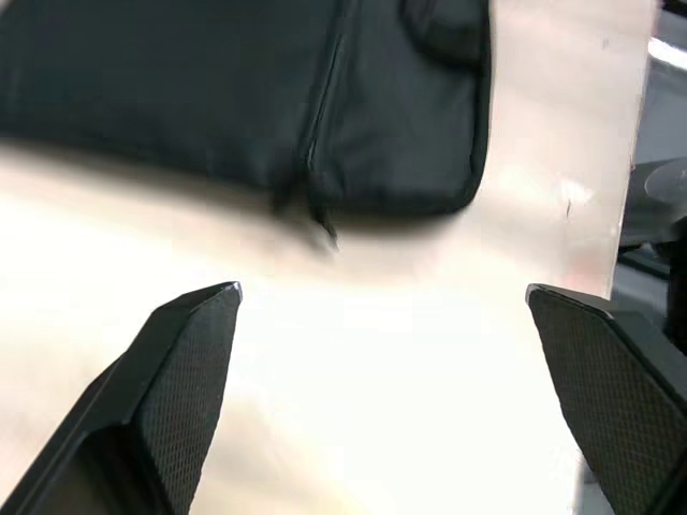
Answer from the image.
Is it the case that the point at [473, 218] is closer to the camera than the point at [152, 367]?
Answer:
no
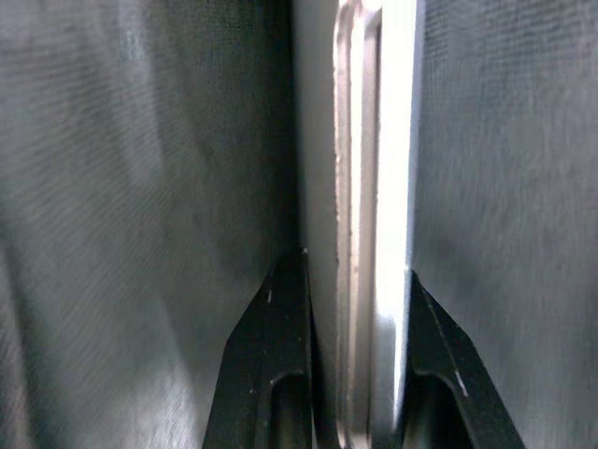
Is it the case that the point at [348, 272] is closer to the camera than the point at [216, 241]?
Answer:
yes
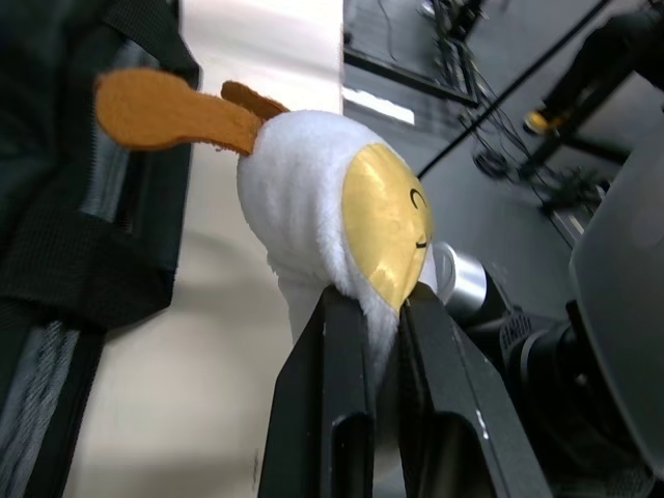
Is it the case that the point at [321, 266] is closer to the camera than the point at [544, 338]?
Answer:
yes
